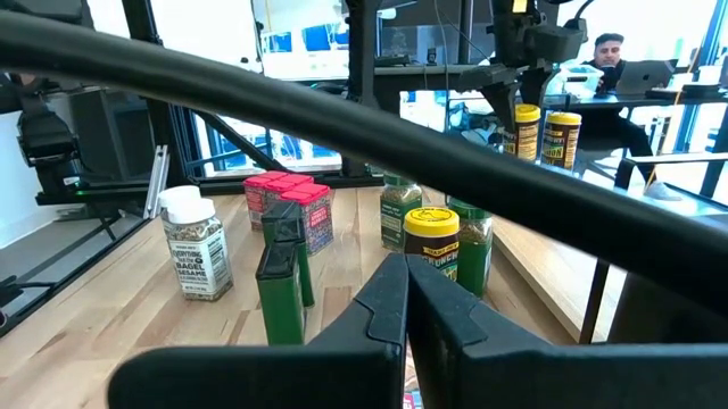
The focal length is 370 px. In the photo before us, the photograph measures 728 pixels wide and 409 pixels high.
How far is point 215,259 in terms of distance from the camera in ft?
1.312

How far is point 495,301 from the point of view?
0.387 metres

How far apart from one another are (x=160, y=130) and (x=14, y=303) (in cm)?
40.3

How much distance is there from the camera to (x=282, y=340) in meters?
0.233

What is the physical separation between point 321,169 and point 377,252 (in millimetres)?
371

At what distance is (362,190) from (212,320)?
0.418 metres

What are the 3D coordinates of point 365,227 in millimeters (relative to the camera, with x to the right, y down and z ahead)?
(-2, 33, 570)

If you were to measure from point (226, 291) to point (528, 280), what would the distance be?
0.333 m

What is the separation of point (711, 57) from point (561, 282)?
3.186 meters

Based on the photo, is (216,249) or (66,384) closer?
(66,384)

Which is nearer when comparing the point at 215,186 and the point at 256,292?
the point at 256,292

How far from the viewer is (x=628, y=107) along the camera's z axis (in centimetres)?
196.3

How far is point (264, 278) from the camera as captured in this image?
0.735 ft

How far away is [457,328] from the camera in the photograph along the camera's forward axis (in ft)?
0.209

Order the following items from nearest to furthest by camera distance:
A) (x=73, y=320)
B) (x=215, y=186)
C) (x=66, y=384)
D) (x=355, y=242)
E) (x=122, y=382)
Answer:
(x=122, y=382)
(x=66, y=384)
(x=73, y=320)
(x=355, y=242)
(x=215, y=186)

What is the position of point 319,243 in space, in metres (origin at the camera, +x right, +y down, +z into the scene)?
(-0.066, 0.052, 0.510)

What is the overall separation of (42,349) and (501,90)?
1.981 ft

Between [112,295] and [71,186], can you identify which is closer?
[112,295]

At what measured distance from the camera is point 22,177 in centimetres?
253.0

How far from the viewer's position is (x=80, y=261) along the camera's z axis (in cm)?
51.3

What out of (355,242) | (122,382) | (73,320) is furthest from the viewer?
(355,242)

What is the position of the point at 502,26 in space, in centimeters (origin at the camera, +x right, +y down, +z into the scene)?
(18.0, -23.9, 48.8)

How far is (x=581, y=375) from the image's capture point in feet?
0.113
